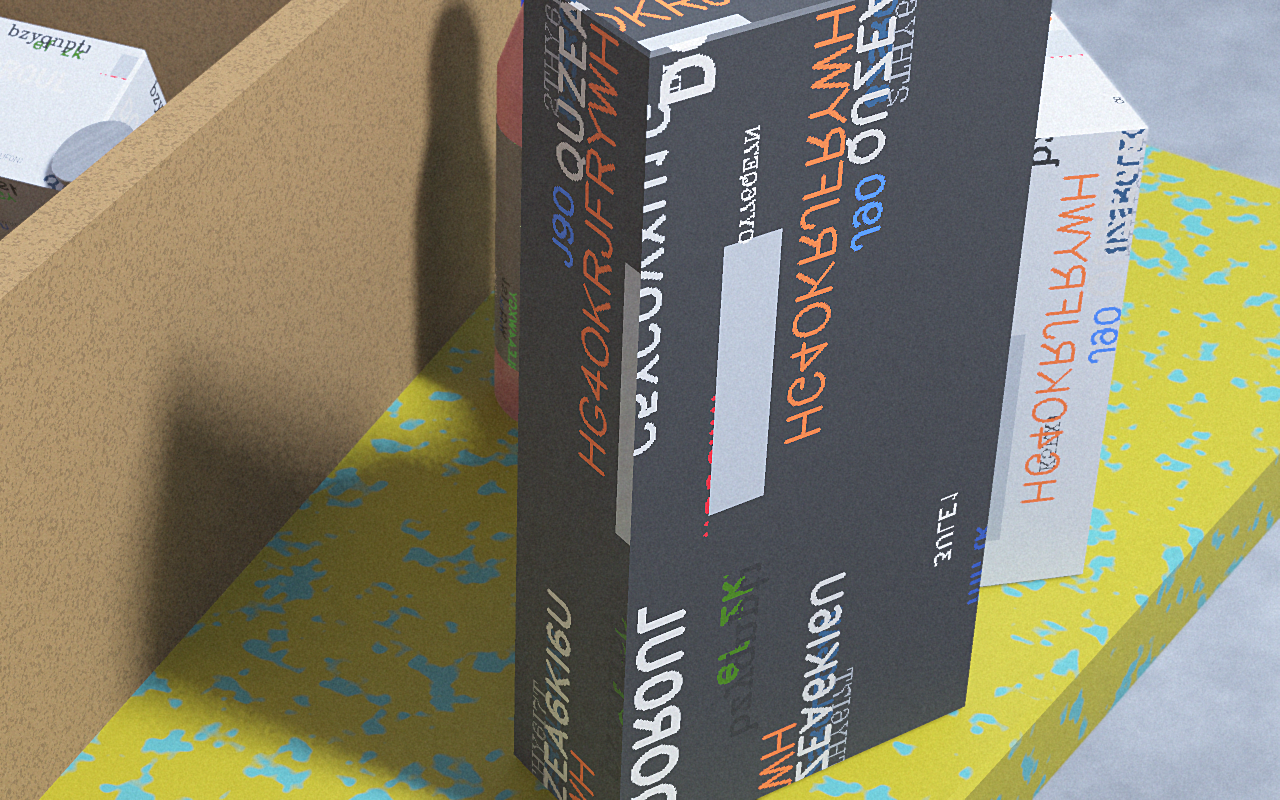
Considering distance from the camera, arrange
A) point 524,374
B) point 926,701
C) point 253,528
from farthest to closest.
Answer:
1. point 253,528
2. point 926,701
3. point 524,374

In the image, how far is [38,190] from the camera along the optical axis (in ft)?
2.229

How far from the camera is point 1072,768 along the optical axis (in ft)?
5.236

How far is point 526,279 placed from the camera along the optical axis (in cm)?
55.1

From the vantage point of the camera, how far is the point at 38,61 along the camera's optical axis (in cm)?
69.9

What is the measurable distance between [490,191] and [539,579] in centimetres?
20.0

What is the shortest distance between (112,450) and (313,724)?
0.077 meters

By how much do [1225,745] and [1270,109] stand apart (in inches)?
31.24

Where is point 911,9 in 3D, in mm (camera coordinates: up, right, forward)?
(71, 49, 523)

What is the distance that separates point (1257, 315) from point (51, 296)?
0.360 metres

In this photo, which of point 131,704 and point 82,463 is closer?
point 82,463

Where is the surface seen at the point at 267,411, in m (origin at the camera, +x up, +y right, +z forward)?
(-0.003, -0.086, 0.663)

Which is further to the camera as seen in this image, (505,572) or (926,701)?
(505,572)

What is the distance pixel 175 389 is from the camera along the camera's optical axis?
0.617 meters

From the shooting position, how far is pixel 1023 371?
643mm

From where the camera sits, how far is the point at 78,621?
600 mm

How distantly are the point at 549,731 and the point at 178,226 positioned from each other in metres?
0.130

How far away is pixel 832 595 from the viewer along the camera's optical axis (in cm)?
59.1

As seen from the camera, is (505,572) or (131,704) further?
(505,572)

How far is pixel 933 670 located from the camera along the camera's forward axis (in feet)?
2.048

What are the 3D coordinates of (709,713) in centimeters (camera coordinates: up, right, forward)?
(-6.4, 1.4, 58.6)

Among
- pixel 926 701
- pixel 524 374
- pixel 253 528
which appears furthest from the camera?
pixel 253 528

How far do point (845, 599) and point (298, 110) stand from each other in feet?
0.541
